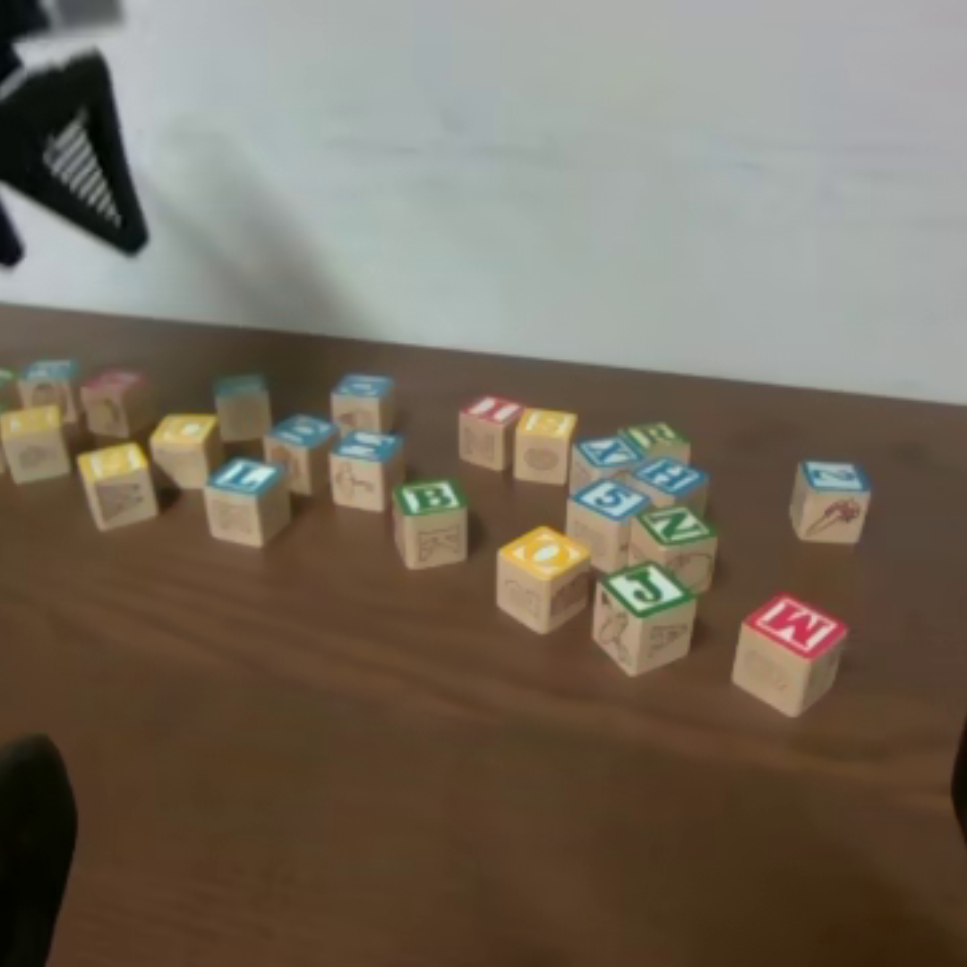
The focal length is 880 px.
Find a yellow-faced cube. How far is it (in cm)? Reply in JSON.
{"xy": [543, 578], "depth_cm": 36.4}
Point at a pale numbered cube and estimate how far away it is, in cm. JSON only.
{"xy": [831, 487], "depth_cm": 42.6}
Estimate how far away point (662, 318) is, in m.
0.603
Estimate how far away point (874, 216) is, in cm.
53.7
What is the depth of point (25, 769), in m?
0.086
